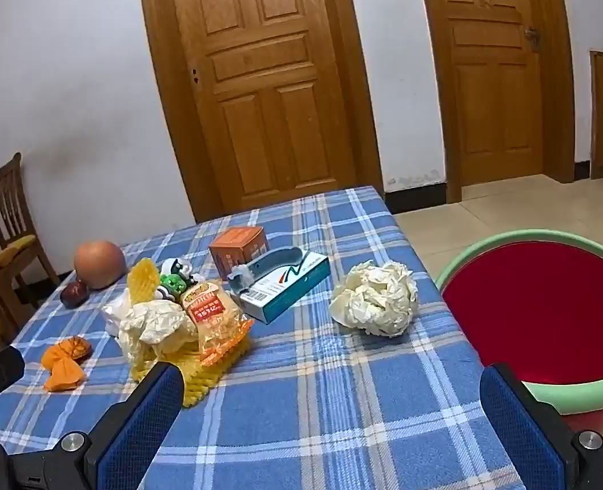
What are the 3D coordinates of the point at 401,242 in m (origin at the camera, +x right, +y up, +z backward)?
(0.107, 0.003, -0.368)

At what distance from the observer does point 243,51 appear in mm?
1645

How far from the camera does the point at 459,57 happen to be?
1.655 metres

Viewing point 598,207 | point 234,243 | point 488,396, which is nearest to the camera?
point 488,396

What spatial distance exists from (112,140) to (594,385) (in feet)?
6.345

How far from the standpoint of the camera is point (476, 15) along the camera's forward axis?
60.66 inches

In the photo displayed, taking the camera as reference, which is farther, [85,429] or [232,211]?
[232,211]

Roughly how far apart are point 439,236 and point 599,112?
1.544 m

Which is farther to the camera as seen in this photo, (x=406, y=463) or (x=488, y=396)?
(x=406, y=463)

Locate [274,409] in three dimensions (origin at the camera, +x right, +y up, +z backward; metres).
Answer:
(-0.019, -0.107, -0.212)

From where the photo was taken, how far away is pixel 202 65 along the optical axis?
1.665m

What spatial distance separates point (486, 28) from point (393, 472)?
2.239 meters

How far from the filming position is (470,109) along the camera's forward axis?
1.793 metres

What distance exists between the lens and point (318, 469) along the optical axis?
6.52 inches

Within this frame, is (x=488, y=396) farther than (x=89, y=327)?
No

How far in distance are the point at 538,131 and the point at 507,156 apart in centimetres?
32.1

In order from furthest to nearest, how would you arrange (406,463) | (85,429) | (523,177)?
(523,177), (85,429), (406,463)

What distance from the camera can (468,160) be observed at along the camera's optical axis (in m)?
1.926

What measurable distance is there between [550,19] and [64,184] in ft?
9.752

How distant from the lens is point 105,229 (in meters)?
1.767

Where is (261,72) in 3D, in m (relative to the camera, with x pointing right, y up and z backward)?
(-0.227, 0.906, -1.697)

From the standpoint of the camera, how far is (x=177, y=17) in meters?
1.524

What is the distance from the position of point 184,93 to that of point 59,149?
0.760 meters
